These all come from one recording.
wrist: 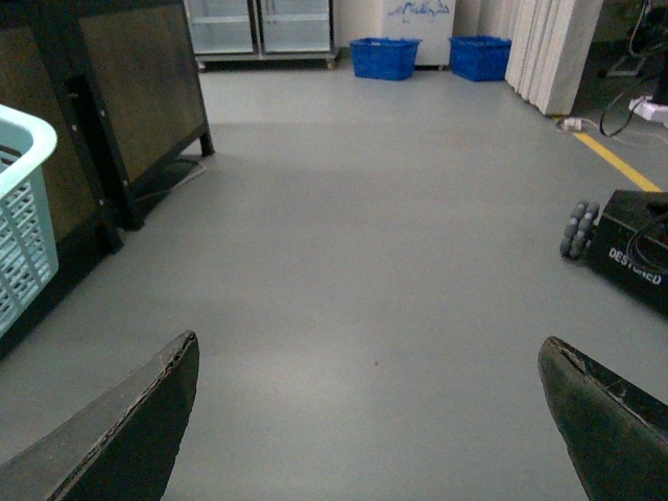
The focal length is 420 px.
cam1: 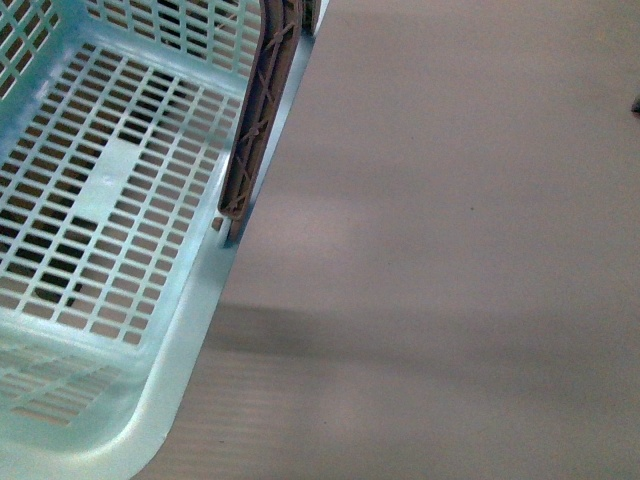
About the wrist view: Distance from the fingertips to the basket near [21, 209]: forty-three centimetres.
